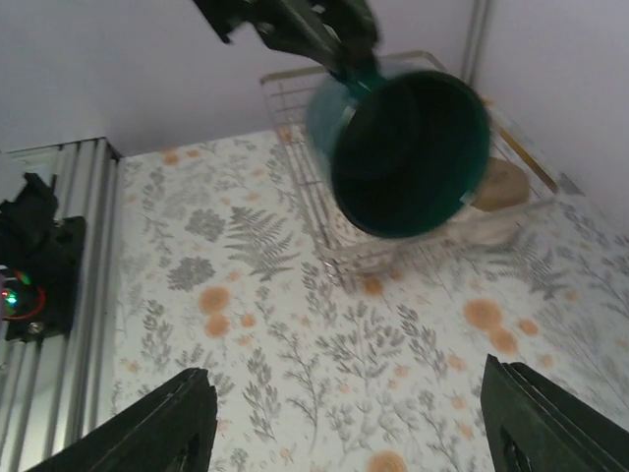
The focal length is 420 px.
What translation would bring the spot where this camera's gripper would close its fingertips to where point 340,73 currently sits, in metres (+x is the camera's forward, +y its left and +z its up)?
(0.105, -0.003, 0.112)

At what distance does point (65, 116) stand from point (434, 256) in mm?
668

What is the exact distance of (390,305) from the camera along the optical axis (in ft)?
1.73

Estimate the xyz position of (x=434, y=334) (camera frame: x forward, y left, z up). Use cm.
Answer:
(49.7, -14.5, -11.9)

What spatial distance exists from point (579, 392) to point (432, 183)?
355mm

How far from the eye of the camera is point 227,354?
0.50 m

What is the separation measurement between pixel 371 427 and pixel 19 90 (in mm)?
743

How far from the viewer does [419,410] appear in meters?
0.44

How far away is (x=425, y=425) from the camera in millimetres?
429

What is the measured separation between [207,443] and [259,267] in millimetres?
491

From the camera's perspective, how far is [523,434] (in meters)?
0.08

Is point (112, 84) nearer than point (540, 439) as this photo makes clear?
No

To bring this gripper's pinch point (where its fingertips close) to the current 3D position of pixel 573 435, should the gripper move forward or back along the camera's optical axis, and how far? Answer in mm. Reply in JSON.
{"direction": "back", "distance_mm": 33}

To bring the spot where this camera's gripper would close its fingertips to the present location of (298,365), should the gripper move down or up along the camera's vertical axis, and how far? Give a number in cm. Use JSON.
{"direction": "down", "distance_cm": 11.3}

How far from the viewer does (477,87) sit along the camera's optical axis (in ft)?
2.85

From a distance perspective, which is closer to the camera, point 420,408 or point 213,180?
point 420,408

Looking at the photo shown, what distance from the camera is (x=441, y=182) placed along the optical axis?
23.8 cm

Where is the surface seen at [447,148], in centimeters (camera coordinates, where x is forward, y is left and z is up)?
(23.5, -7.6, 5.0)

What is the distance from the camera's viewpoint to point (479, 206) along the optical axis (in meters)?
0.50

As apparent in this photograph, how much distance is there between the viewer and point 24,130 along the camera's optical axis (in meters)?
0.77

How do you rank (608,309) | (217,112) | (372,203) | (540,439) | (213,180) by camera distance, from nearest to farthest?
(540,439)
(372,203)
(608,309)
(213,180)
(217,112)

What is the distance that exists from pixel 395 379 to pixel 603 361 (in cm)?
24.3

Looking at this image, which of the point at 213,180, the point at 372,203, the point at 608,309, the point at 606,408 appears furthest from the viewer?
the point at 213,180

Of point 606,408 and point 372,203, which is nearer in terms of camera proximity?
point 372,203

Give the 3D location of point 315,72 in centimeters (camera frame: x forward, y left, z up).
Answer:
(79.8, -0.4, 30.8)

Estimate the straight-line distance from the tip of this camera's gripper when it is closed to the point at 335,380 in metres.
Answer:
0.40

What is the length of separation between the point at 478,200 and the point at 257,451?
374mm
